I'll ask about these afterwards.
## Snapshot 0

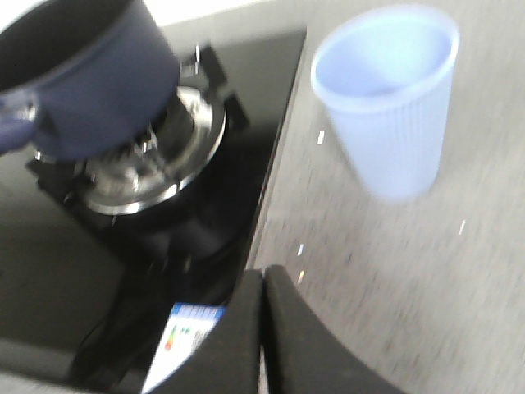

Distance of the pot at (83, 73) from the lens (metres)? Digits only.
0.297
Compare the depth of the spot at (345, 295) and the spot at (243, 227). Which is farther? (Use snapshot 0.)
spot at (243, 227)
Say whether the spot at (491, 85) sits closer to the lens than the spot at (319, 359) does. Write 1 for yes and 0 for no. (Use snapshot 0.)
0
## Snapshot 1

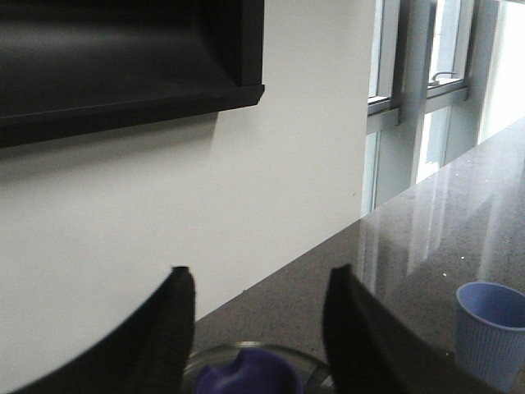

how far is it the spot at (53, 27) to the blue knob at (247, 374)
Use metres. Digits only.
0.287
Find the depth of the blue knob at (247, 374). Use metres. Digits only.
0.240
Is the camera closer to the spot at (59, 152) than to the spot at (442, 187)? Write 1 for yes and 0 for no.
1
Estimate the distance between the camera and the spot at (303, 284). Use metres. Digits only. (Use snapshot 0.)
0.285
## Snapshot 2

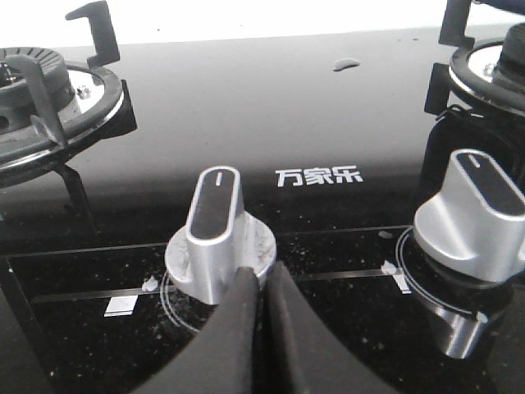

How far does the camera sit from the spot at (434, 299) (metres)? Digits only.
0.156
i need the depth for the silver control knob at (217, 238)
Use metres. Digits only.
0.130
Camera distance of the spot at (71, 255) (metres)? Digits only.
0.185
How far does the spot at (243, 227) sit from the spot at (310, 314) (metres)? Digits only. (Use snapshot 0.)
0.248
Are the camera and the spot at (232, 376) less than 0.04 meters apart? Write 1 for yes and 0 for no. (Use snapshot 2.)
0
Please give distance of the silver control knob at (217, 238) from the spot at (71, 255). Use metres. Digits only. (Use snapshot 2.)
0.093
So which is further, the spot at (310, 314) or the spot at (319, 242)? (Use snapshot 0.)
spot at (319, 242)
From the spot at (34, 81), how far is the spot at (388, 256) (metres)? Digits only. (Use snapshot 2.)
0.205
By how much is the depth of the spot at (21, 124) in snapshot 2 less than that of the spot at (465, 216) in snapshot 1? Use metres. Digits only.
0.607
